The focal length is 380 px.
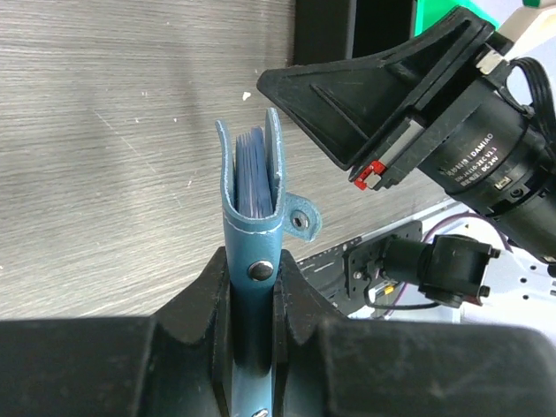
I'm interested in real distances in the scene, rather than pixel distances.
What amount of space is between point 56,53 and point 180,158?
121 mm

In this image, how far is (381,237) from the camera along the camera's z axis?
56.4 cm

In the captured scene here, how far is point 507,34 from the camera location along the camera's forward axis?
18.9cm

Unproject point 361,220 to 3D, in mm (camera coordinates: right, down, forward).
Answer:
(114, 17, 537)

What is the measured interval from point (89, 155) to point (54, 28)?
8.9 cm

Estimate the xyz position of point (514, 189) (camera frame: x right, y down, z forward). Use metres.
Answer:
(0.125, -0.010, 0.207)

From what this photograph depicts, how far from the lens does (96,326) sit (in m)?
0.033

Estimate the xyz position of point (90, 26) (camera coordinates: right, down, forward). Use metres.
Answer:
(-0.136, -0.132, 0.269)

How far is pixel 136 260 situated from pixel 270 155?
23.7cm

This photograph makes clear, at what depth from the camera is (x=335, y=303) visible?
1.683 feet

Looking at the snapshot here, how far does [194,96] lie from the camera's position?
1.097ft

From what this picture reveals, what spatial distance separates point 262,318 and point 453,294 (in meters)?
0.433

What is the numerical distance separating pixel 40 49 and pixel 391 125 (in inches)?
9.22

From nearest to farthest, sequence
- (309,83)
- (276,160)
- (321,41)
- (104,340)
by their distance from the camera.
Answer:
(104,340) < (276,160) < (309,83) < (321,41)

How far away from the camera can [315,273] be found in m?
0.481

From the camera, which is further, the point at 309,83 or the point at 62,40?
the point at 62,40

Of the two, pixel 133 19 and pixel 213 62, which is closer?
pixel 133 19

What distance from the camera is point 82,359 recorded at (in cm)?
3.1

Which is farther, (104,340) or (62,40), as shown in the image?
(62,40)

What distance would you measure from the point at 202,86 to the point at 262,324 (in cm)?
27.8

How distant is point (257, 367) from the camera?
11.4 cm

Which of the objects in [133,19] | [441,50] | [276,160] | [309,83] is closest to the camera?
[276,160]

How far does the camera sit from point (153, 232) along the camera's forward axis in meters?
0.323
